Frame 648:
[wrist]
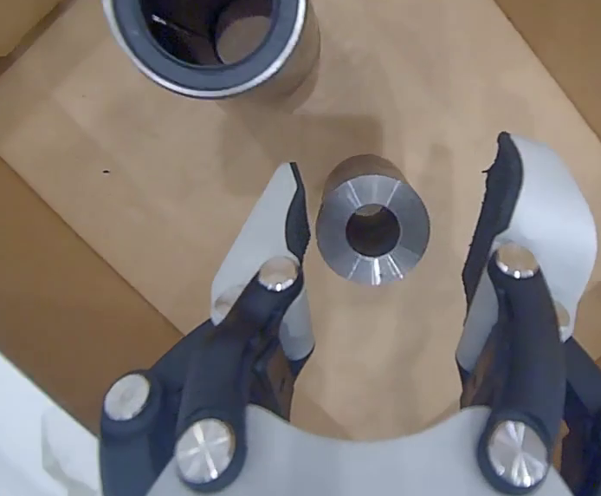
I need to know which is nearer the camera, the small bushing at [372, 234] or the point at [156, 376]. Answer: the point at [156, 376]
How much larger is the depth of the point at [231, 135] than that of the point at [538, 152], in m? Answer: 0.085 m
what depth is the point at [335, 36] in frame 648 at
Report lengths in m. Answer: 0.156 m
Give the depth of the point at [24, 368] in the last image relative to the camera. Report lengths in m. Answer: 0.142 m
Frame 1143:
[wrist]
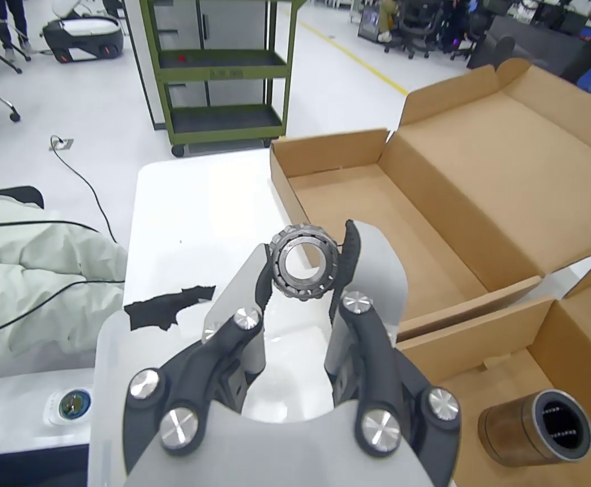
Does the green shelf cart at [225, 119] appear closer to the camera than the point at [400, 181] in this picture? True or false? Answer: false
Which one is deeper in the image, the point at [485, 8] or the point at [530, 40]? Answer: the point at [485, 8]
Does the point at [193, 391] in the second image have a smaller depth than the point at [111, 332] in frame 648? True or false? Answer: true
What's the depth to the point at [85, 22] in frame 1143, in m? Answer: 2.257 m
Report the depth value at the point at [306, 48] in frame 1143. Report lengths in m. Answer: 2.930 m
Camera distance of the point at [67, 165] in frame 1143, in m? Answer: 1.372 m
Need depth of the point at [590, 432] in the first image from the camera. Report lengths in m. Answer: 0.067 m
